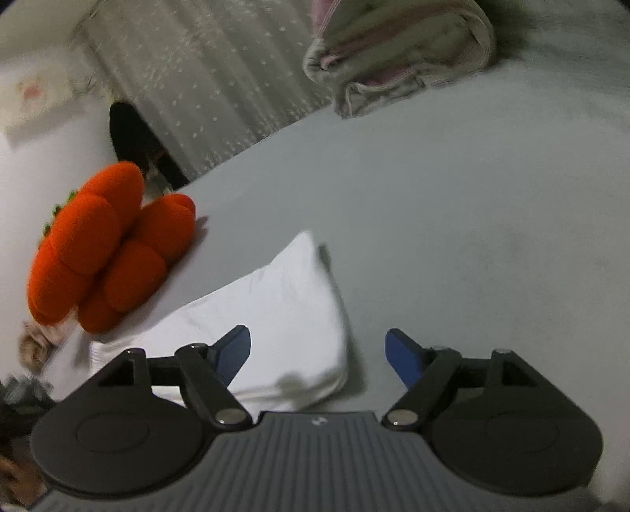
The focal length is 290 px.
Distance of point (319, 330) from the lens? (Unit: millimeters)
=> Estimated at 196 mm.
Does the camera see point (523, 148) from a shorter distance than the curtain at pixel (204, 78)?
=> yes
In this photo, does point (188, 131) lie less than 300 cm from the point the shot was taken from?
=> yes
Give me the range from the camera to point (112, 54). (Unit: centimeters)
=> The depth is 159.2 cm.
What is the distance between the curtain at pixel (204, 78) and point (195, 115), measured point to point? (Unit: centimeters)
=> About 32.0 cm apart.
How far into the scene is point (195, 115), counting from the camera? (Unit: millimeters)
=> Roughly 1973 mm.
